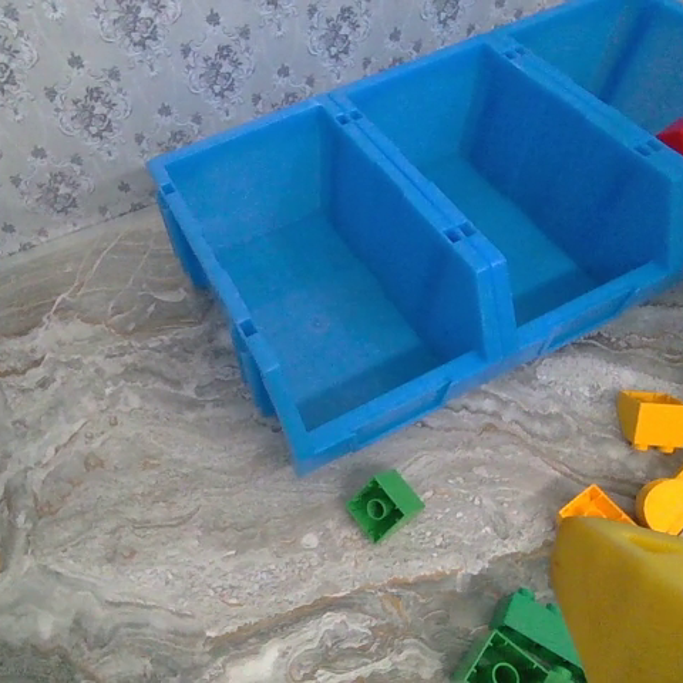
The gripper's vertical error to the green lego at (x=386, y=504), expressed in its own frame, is 6.8 in down.
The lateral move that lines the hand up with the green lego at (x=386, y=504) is 2.9 in to the right.
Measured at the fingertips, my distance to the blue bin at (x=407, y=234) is 13.0 in.
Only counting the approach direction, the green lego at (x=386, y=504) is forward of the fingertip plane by 8.1 in.
